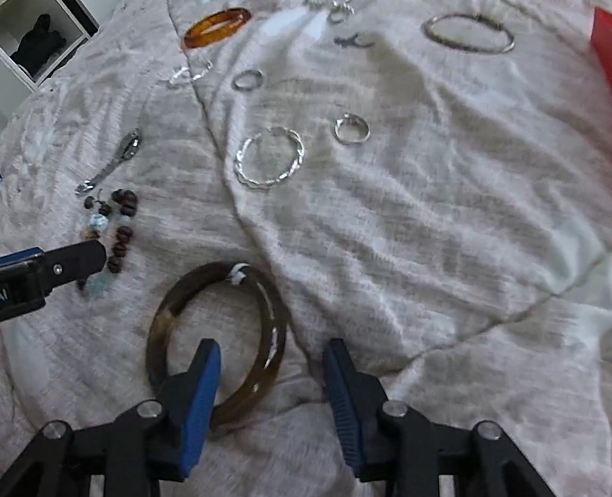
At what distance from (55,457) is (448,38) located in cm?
28.0

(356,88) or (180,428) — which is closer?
(180,428)

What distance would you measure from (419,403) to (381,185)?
90 millimetres

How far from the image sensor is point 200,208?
6.69 inches

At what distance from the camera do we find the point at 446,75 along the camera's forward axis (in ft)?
0.518

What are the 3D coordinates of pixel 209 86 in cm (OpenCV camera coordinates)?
(-6.8, -12.0, 21.1)

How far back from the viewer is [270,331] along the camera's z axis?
123 millimetres

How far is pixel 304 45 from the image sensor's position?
0.660 ft

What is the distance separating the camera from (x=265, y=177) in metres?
0.162

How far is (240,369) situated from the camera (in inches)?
4.94

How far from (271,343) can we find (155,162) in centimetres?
15.3

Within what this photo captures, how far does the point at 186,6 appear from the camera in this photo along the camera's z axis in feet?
1.213

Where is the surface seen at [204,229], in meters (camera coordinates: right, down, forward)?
(-0.052, -0.010, 0.163)

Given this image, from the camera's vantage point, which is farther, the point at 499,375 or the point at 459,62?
the point at 459,62

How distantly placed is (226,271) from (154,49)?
30.8 cm

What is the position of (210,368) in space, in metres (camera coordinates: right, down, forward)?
(-0.031, 0.039, 0.098)

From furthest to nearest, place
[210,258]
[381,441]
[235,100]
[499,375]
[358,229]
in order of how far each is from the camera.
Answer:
[235,100], [210,258], [358,229], [499,375], [381,441]

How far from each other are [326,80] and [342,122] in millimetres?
39

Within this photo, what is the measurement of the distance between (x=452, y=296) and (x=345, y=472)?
0.073 m

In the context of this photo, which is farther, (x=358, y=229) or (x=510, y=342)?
(x=358, y=229)

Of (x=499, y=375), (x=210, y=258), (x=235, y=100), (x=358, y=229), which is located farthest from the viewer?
(x=235, y=100)

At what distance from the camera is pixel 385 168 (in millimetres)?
143

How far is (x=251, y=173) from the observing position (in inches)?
6.55
